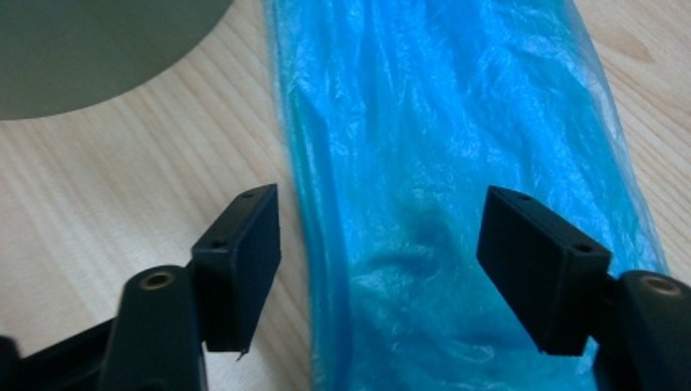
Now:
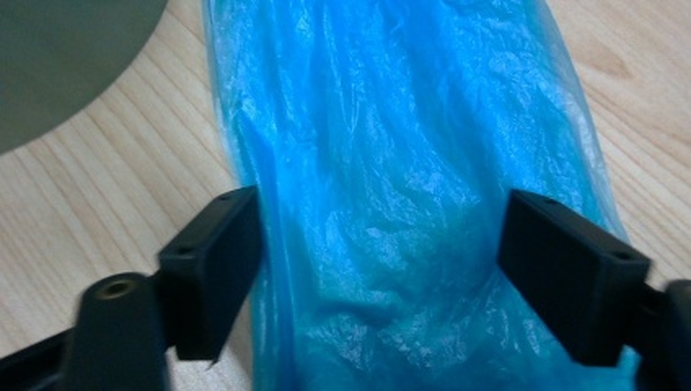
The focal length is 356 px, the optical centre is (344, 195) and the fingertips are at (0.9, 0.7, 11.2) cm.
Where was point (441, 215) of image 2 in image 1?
[479, 179]
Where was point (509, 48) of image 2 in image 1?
[541, 32]
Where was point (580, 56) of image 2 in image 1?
[608, 41]
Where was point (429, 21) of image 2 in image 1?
[469, 8]
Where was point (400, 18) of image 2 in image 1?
[441, 6]
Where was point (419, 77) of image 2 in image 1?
[459, 56]
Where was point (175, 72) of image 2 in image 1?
[251, 39]
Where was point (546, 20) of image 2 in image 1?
[571, 10]
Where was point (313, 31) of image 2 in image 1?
[363, 18]
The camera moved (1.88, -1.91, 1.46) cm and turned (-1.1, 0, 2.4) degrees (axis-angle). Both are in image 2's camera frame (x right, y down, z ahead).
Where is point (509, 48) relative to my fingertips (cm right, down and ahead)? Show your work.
Same point in image 1: (541, 32)
Lens distortion: small
Without the rotation = (541, 32) rotated by (1.1, 0, -2.4) degrees = (536, 15)
Disparity in y = 15 - 48 = -33 px
Pixels from centre = 15 - 195 = -180 px
Depth = (focal length * move down - pixels from centre * move ahead) / disparity = (356 * (-1.91) - (-180) * 1.46) / (-33) = (-679.96 - (-262.8)) / (-33) = -417.16 / (-33) = 12.6 cm
Right of the camera = (x - centre x) * depth / focal length = (509 - 344) * 12.6 / 356 = 5.8 cm
Down from the camera = (y - centre y) * depth / focal length = (48 - 195) * 12.6 / 356 = -5.2 cm
Offset = (right, down, depth) - fingertips = (5.8, -5.2, 12.6) - (0.9, 0.7, 11.2) = (4.9, -5.9, 1.4) cm
Between the fingers? no
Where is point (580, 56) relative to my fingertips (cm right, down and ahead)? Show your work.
Same point in image 1: (608, 41)
Lens distortion: small
Without the rotation = (608, 41) rotated by (1.1, 0, -2.4) degrees = (603, 22)
Disparity in y = 22 - 56 = -34 px
Pixels from centre = 22 - 195 = -173 px
Depth = (focal length * move down - pixels from centre * move ahead) / disparity = (356 * (-1.91) - (-173) * 1.46) / (-34) = (-679.96 - (-252.58)) / (-34) = -427.38 / (-34) = 12.6 cm
Right of the camera ~ 8.5 cm
Down from the camera ~ -5.0 cm
Offset = (right, down, depth) - fingertips = (8.5, -5.0, 12.6) - (0.9, 0.7, 11.2) = (7.6, -5.7, 1.4) cm
Between the fingers? no
